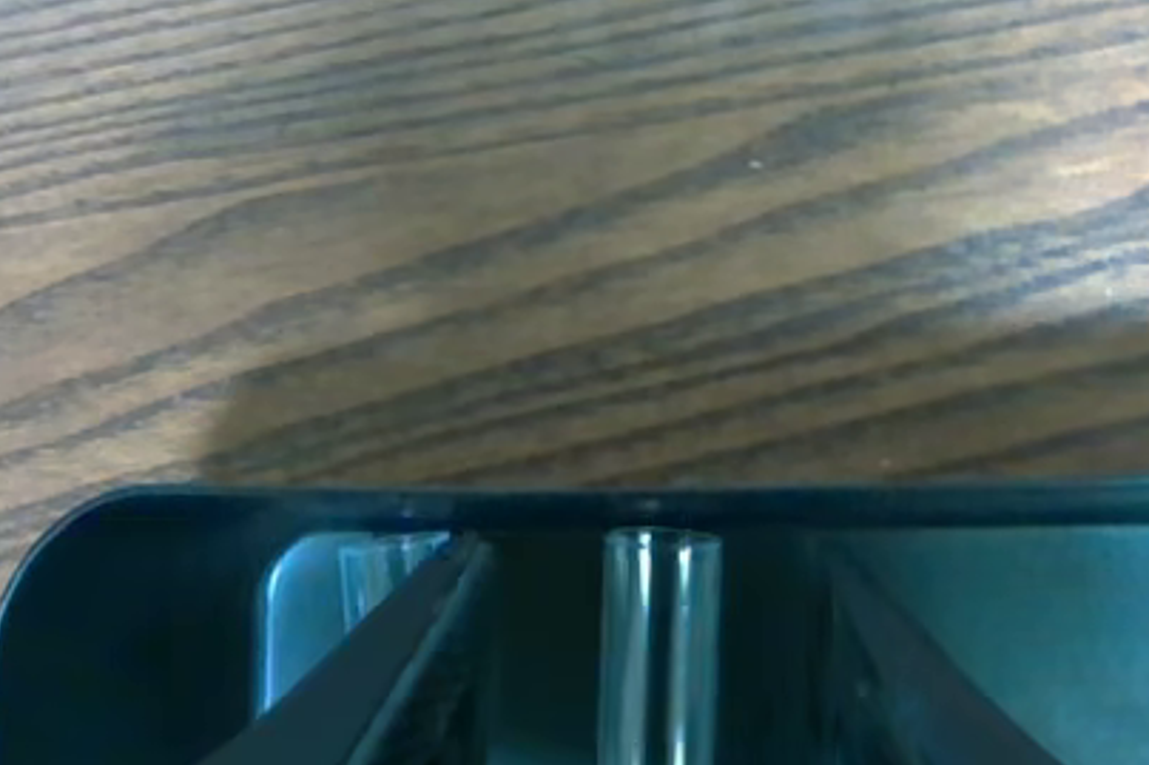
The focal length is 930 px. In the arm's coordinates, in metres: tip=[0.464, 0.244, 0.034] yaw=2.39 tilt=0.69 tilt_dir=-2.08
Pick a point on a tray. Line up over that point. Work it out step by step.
Tray: pixel (95, 612)
Going straight down, the gripper lands at: (685, 567)
Offset right in the image ~ -0.070 m
Offset up in the image ~ -0.007 m
Image right, in the arm's axes = (cos(yaw), sin(yaw)) = (cos(2.39), sin(2.39)) = (-0.731, 0.683)
Image up, in the arm's axes = (-sin(yaw), cos(yaw)) = (-0.683, -0.731)
Move = offset right * image right + offset up * image up = -0.070 * (-0.731, 0.683) + (-0.007) * (-0.683, -0.731) = (0.056, -0.043) m
Goal = tip + move = (0.464, 0.244) + (0.056, -0.043) = (0.520, 0.201) m
Length of the move = sqrt(0.056**2 + (-0.043)**2) = 0.071 m
Lined up before moving (within 0.02 m)? 0.071 >= 0.02, so no
